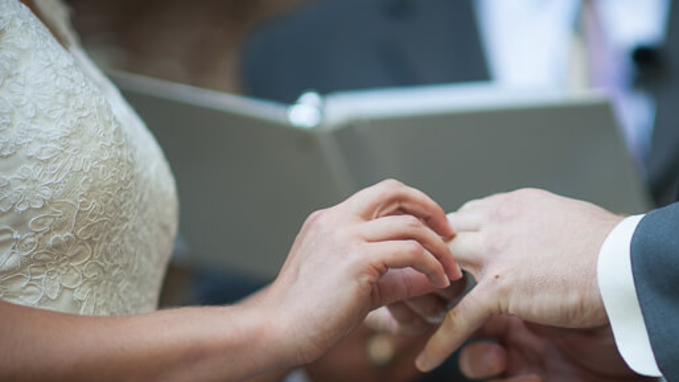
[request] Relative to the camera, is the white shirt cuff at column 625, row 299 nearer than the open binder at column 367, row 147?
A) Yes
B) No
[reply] A) Yes
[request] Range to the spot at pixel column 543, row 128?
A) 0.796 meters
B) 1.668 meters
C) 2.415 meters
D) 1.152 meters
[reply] D) 1.152 meters
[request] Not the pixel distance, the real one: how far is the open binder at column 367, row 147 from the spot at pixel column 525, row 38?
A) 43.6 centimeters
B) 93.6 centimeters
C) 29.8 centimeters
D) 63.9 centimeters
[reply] A) 43.6 centimeters
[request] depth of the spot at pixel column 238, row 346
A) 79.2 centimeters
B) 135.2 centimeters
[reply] A) 79.2 centimeters
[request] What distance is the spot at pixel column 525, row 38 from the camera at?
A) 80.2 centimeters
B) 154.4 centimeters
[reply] B) 154.4 centimeters
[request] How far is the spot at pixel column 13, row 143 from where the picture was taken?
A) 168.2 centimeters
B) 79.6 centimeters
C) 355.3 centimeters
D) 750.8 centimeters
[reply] B) 79.6 centimeters
